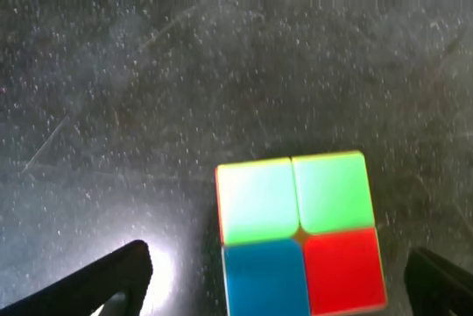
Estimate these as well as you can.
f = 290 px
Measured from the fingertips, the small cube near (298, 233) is 15 mm away.
